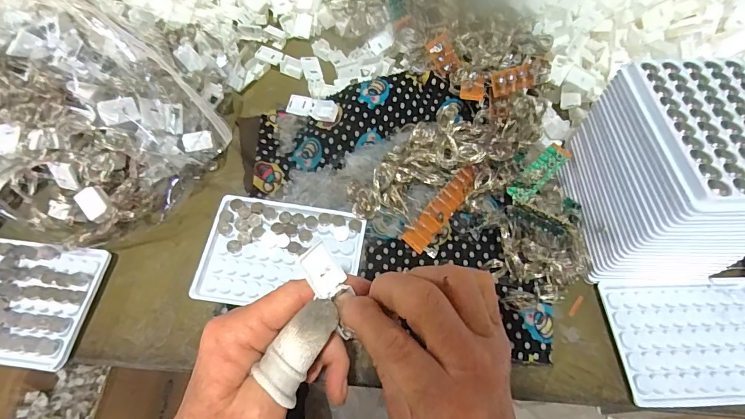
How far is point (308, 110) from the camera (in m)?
0.40
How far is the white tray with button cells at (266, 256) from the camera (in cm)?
34.0
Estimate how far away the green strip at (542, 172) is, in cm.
36.3
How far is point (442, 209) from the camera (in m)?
0.35
